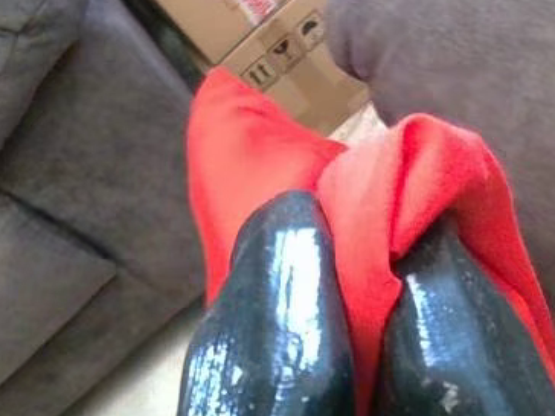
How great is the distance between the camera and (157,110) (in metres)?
0.75

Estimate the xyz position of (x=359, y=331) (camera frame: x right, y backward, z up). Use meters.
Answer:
(0.008, -0.062, -0.013)

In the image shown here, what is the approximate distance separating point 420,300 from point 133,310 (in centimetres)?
88.4

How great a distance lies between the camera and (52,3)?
0.62 meters

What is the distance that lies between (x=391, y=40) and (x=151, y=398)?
2.957 ft

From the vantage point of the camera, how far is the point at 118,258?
0.84 m

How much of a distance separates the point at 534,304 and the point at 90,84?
0.67 meters

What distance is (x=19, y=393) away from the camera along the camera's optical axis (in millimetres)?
917

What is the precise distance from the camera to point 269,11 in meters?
0.94

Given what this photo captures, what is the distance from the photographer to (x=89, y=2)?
681 mm

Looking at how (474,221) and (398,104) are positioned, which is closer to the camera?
(474,221)

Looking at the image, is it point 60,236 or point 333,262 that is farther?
point 60,236

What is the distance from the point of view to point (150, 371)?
40.99 inches

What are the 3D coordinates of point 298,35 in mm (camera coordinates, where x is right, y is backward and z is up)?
(32, -972, 269)

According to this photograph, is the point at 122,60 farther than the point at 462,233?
Yes

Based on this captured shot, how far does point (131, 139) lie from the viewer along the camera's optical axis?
75.4 centimetres

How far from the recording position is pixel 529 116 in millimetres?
188

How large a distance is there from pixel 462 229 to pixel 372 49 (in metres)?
0.17

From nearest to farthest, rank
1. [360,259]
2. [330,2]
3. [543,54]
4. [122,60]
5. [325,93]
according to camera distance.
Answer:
[360,259] < [543,54] < [330,2] < [122,60] < [325,93]

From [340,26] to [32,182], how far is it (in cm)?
58.1

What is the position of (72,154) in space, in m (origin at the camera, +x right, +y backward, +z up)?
(-0.240, -0.738, 0.063)

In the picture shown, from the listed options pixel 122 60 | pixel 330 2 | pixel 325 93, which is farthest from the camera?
pixel 325 93
